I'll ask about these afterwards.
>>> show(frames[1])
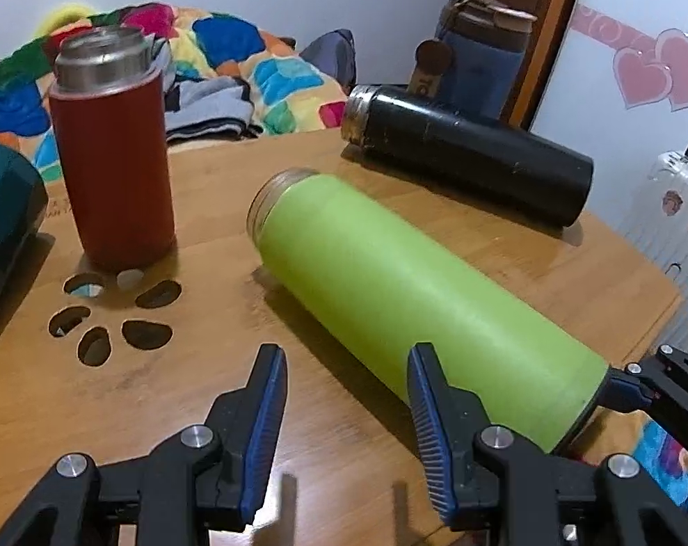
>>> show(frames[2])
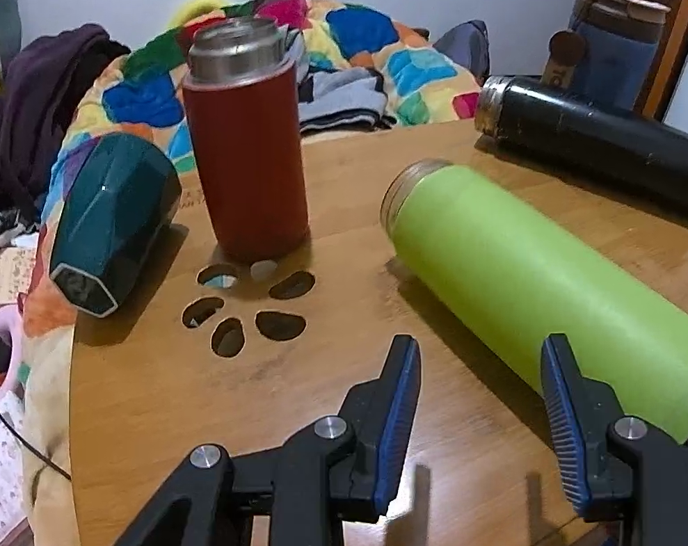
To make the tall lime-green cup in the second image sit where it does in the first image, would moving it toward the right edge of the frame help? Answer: no
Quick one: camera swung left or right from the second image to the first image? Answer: right
